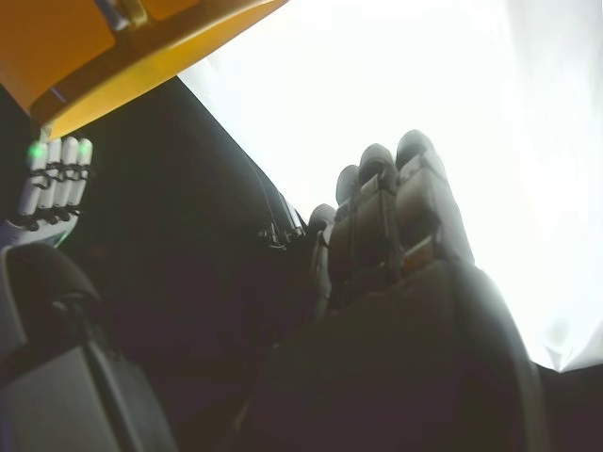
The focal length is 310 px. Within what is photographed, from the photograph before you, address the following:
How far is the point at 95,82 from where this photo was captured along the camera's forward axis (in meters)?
0.15

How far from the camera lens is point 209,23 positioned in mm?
156

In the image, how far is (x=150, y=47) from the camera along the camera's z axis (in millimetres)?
148

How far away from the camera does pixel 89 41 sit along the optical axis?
0.14 m

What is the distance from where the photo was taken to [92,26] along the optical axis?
0.14 m
